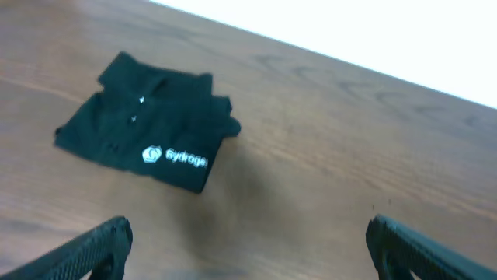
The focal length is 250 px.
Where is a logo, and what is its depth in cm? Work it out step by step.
Location: (182, 156)
Opposite edges: (165, 153), (207, 163)
Span in pixels = √((207 − 165)² + (163 − 153)²) = 43 px
True span ≈ 5.8 cm
Depth = focal length × true span / span in pixels = 250 × 5.8 / 43 = 33.7 cm
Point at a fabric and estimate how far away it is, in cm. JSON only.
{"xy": [149, 128], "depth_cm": 36.6}
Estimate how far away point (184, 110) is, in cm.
40.1
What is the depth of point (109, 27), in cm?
53.0
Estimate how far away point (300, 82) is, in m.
0.555
